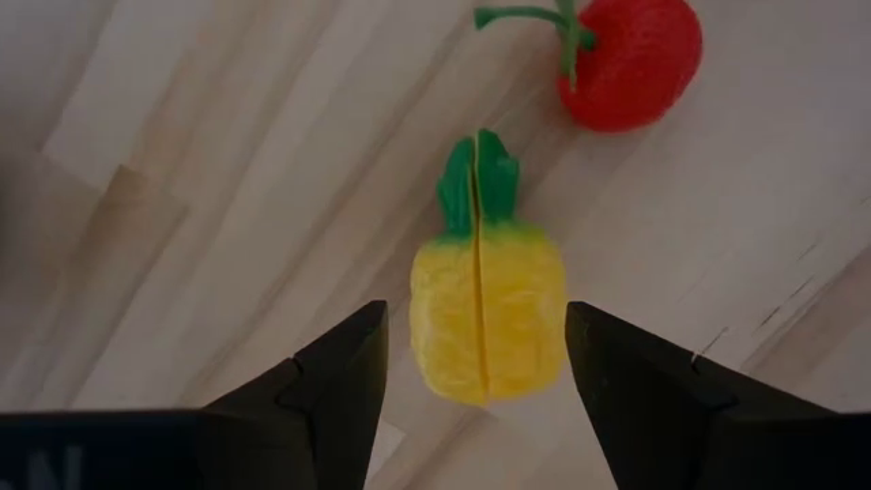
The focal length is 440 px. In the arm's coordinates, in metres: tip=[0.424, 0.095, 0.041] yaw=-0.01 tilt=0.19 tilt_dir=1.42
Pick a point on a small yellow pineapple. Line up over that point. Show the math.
Small yellow pineapple: pixel (486, 306)
Where the gripper would land: (475, 316)
Error right in the image ≈ 0.002 m
Error up in the image ≈ 0.002 m
Image right, in the arm's axes = (cos(yaw), sin(yaw)) = (cos(-0.01), sin(-0.01)) = (1.000, -0.010)
Image up, in the arm's axes = (-sin(yaw), cos(yaw)) = (0.010, 1.000)
Move = error right × image right + error up × image up = 0.002 × (1.000, -0.010) + 0.002 × (0.010, 1.000) = (0.002, 0.002) m
Target = tip + move = (0.424, 0.095) + (0.002, 0.002) = (0.426, 0.097) m
Length of the move = √(0.002² + 0.002²) = 0.003 m
Lined up already (within 0.02 m)? 0.003 < 0.02, so yes
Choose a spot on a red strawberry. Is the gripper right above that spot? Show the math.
Red strawberry: pixel (630, 61)
Where the gripper would land: (475, 316)
Error right in the image ≈ 0.040 m
Error up in the image ≈ 0.066 m
Image right, in the arm's axes = (cos(yaw), sin(yaw)) = (cos(-0.01), sin(-0.01)) = (1.000, -0.010)
Image up, in the arm's axes = (-sin(yaw), cos(yaw)) = (0.010, 1.000)
Move = error right × image right + error up × image up = 0.040 × (1.000, -0.010) + 0.066 × (0.010, 1.000) = (0.041, 0.066) m
Target = tip + move = (0.424, 0.095) + (0.041, 0.066) = (0.465, 0.161) m
Length of the move = √(0.041² + 0.066²) = 0.078 m
Lined up (within 0.02 m)? 0.078 ≥ 0.02, so no
